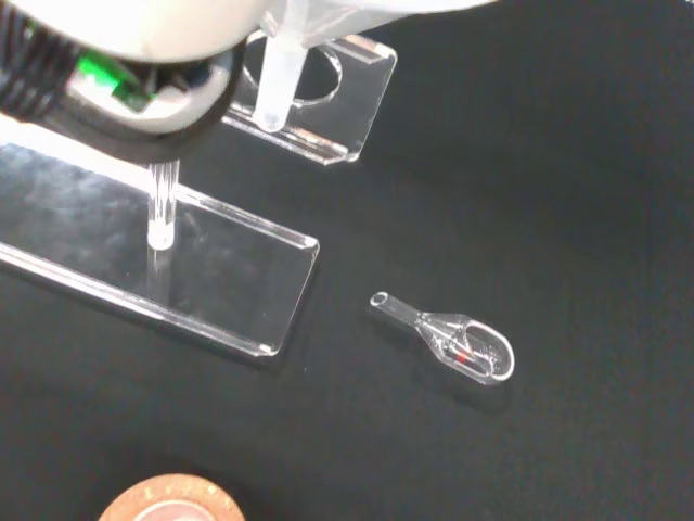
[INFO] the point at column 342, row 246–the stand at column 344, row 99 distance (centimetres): 20
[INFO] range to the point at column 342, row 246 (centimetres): 48
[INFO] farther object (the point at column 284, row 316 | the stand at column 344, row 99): point at column 284, row 316
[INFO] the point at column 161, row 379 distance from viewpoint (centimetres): 40
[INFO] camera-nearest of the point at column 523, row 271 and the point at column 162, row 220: point at column 162, row 220
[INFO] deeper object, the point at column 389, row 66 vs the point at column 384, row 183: point at column 384, row 183
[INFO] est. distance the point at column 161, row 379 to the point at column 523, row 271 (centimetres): 28
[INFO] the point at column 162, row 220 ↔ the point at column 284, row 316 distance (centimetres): 10
